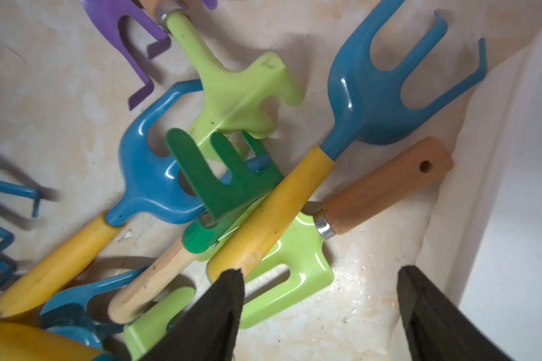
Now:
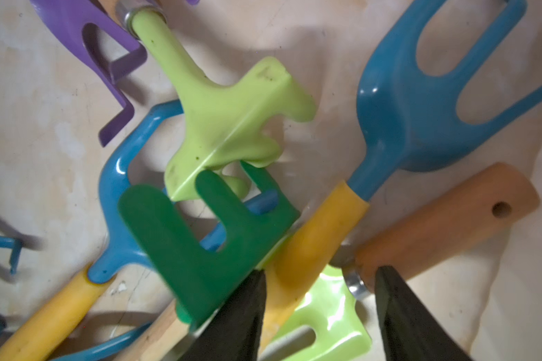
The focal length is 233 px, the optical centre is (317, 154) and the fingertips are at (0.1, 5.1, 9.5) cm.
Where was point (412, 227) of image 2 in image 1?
[365, 180]
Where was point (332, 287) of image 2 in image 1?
[305, 232]
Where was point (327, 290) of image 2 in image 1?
[301, 235]
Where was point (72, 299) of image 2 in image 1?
[90, 239]
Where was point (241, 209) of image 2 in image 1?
[242, 164]
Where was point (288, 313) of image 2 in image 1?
[270, 242]
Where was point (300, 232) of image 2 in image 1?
[282, 182]
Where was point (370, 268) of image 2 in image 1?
[334, 210]
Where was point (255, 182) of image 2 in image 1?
[252, 148]
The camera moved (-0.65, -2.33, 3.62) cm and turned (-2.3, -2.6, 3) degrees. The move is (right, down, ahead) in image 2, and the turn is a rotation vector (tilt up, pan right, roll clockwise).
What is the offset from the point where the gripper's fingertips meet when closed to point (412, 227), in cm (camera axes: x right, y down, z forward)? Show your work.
Match in image 1: (365, 180)
Lens distortion: small
Without the rotation = (365, 180) rotated by (2.3, 2.6, -3) degrees = (377, 168)
Shift in y = 168 − 227 = -59 px
Pixels from centre = 168 − 154 = 14 px
Depth = (focal length × move down − pixels from centre × move ahead) / shift = (233 × (-2.33) − 14 × 3.62) / (-59) = (-542.89 − 50.68) / (-59) = -593.57 / (-59) = 10.1 cm
Right of the camera ≈ 4.1 cm
Down from the camera ≈ 3.0 cm
Offset = (right, down, depth) − fingertips = (4.1, 3.0, 10.1) − (0.1, 5.1, 9.5) = (4.0, -2.1, 0.6) cm
Between the fingers? maybe
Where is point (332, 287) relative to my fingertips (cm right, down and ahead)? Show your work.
Match in image 1: (305, 232)
Lens distortion: small
Without the rotation = (305, 232) rotated by (2.3, 2.6, -3) degrees = (319, 222)
Shift in y = 222 − 287 = -65 px
Pixels from centre = 222 − 154 = 68 px
Depth = (focal length × move down − pixels from centre × move ahead) / shift = (233 × (-2.33) − 68 × 3.62) / (-65) = (-542.89 − 246.16) / (-65) = -789.05 / (-65) = 12.1 cm
Right of the camera ≈ 0.8 cm
Down from the camera ≈ 6.5 cm
Offset = (right, down, depth) − fingertips = (0.8, 6.5, 12.1) − (0.1, 5.1, 9.5) = (0.7, 1.4, 2.6) cm
Between the fingers? no
